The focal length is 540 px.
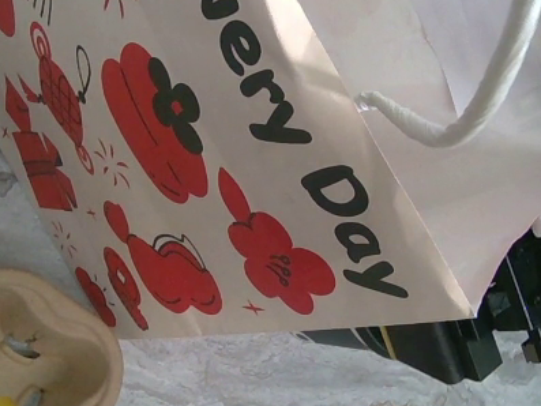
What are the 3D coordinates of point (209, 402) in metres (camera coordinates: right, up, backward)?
(-0.043, -0.139, -0.367)

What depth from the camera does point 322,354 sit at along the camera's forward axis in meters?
0.431

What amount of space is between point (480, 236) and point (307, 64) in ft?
0.288

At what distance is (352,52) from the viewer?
0.259 m

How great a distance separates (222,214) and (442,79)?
0.124 metres

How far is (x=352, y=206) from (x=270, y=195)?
2.8 cm

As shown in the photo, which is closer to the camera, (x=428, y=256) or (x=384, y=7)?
(x=428, y=256)

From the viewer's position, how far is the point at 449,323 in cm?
24.3

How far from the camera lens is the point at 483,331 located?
0.777ft

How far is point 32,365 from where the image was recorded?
301 millimetres

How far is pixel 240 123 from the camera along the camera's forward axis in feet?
0.493

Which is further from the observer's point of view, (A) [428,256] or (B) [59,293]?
(B) [59,293]

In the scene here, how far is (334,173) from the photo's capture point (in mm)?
138

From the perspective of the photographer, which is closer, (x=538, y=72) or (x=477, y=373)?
(x=538, y=72)

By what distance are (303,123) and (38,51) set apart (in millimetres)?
146

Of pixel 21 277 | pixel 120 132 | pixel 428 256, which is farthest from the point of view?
pixel 21 277

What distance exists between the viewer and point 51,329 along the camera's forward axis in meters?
0.277

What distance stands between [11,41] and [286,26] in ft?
0.567

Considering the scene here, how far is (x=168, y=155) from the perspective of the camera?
0.612ft

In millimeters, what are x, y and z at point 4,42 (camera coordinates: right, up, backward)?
(-124, 75, -253)

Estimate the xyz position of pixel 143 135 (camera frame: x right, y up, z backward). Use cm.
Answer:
(-4.5, 2.4, -19.1)

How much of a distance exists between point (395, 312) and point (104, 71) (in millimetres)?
128

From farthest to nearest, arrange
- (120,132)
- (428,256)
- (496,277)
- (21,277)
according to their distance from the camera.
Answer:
(21,277), (496,277), (120,132), (428,256)
